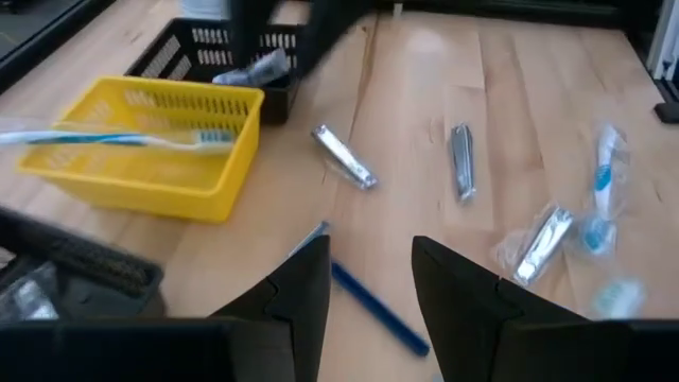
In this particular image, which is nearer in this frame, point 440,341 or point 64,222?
point 440,341

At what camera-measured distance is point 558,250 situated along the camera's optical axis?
26.0cm

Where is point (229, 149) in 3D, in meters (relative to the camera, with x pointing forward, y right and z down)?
(0.296, -0.097, -0.039)

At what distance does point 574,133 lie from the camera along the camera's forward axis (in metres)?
0.339

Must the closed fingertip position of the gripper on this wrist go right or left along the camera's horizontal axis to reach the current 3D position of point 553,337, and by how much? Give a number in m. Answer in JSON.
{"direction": "right", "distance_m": 0.018}

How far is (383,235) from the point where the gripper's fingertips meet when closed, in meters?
0.160

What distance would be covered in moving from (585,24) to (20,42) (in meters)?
0.706

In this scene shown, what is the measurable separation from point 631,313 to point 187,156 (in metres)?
0.360

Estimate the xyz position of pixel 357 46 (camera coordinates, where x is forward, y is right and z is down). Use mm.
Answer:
(428, 18, -185)

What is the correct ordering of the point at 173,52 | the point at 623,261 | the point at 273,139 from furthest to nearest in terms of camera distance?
the point at 173,52, the point at 273,139, the point at 623,261

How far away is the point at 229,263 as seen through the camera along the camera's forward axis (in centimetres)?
25.1

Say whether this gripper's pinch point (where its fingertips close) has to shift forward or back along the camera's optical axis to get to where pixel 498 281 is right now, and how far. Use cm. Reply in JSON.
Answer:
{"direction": "back", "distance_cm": 3.8}

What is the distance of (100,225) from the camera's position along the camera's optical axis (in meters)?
0.270

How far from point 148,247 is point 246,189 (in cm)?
8.7

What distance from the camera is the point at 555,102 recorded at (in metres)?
0.367

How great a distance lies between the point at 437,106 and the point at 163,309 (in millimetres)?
307

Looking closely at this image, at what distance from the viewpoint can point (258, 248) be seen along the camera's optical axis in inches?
10.19

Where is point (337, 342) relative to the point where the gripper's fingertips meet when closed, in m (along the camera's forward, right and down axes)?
(0.110, -0.013, 0.075)

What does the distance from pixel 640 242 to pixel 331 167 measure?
0.833 feet

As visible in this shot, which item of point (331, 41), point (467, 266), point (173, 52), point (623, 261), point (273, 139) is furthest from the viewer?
point (173, 52)

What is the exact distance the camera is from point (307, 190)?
0.293 m

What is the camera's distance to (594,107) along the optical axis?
36.3 centimetres

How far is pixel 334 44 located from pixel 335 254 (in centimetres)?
14.5

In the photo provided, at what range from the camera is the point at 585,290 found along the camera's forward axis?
242mm

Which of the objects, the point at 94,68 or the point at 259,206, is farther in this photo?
the point at 94,68

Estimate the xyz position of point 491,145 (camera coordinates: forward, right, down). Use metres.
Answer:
(0.327, 0.143, -0.046)

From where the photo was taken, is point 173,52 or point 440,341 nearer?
point 440,341
